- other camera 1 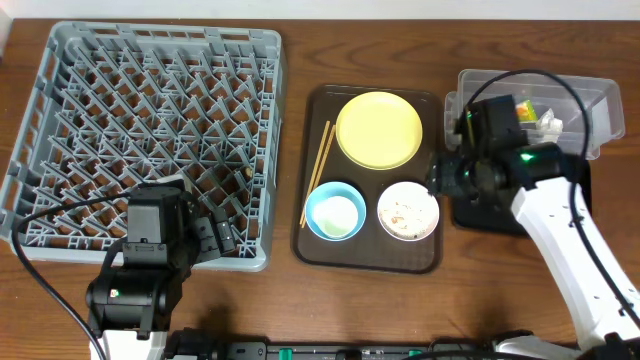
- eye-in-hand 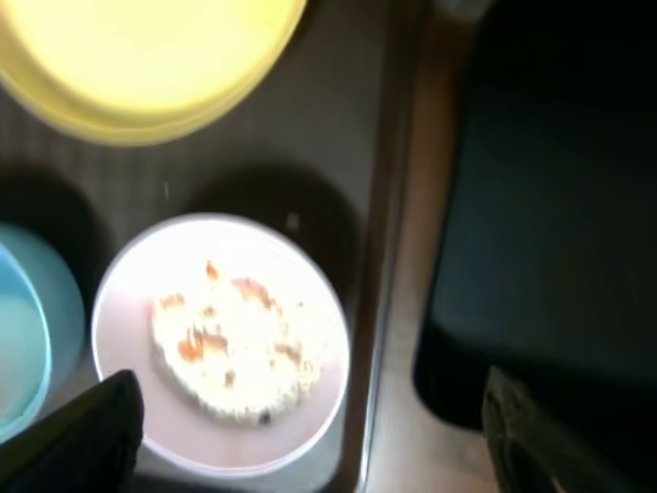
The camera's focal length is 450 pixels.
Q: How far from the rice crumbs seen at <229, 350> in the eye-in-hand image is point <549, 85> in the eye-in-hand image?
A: ~20.1 cm.
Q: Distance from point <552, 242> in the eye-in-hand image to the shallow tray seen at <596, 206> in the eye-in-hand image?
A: ~2.5 cm.
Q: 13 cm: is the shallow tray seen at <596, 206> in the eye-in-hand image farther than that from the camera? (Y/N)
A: Y.
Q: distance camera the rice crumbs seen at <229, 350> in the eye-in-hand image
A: ~22.9 cm.
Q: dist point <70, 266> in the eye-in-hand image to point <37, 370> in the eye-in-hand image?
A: ~5.9 cm.
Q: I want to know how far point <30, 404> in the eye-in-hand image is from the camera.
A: ~21.9 cm.
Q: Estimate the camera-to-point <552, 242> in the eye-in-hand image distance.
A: ~22.0 cm.
